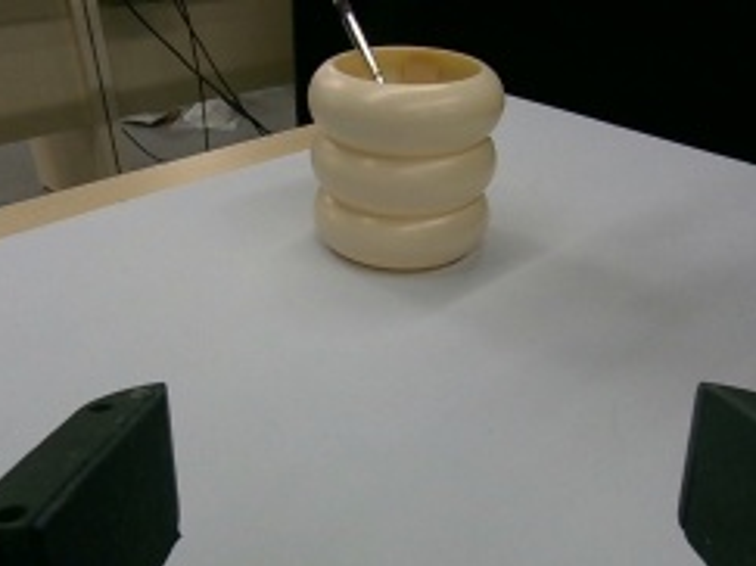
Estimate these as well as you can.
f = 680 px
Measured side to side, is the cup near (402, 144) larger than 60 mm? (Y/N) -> Y.
